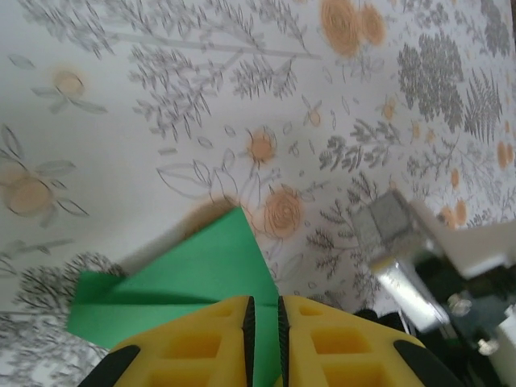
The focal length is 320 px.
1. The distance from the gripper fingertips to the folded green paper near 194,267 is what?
5.1 cm
